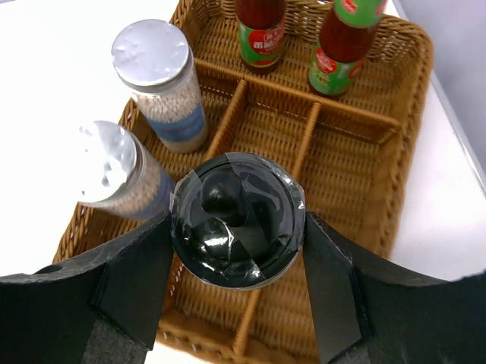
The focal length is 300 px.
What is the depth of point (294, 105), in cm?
33.7
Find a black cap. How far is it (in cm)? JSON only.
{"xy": [238, 206], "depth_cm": 9.8}
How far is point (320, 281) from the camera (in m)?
0.11
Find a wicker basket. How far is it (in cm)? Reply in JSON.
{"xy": [346, 149], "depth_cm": 35.5}
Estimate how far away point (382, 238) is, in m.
0.28
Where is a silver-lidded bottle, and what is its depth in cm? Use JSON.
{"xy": [153, 58], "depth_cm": 21.3}
